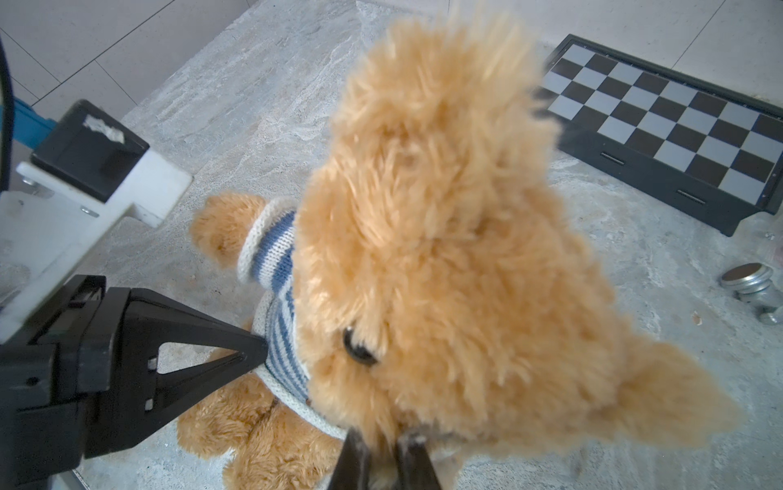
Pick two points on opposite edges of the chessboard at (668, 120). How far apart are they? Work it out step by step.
True span: about 13.3 cm
Opposite edges: (644, 191), (684, 75)
Span in the image = sqrt((684 - 644)^2 + (191 - 75)^2) = 123 px
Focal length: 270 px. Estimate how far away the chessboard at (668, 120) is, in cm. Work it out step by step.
Distance from the camera = focal length * true span / span in the image = 270 * 13.3 / 123 = 29.2 cm
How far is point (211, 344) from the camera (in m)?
0.157
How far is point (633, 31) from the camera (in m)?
0.371
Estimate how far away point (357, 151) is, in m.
0.067
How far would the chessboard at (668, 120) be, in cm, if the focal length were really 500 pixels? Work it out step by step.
Distance from the camera = focal length * true span / span in the image = 500 * 13.3 / 123 = 54.1 cm
